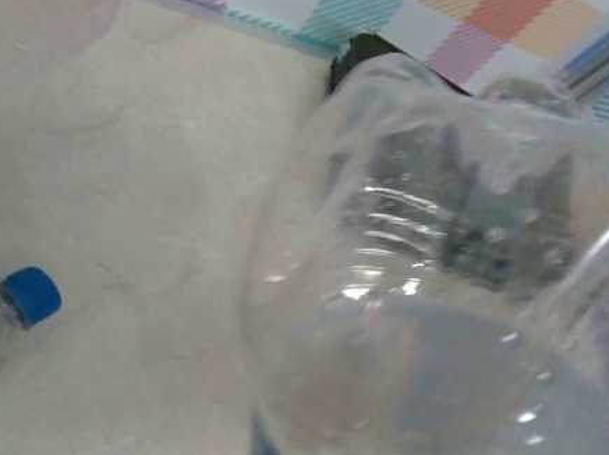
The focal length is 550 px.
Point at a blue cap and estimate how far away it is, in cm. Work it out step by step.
Pixel: (28, 287)
Edge pixels: (17, 271), (47, 316)
Span in pixels = sqrt((47 - 17)**2 + (316 - 271)**2) = 54 px
Actual span ~ 2.9 cm
Depth = focal length * actual span / span in pixels = 550 * 2.9 / 54 = 29.5 cm
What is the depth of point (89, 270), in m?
0.362
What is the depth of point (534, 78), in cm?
78.4
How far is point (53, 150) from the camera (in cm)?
37.8
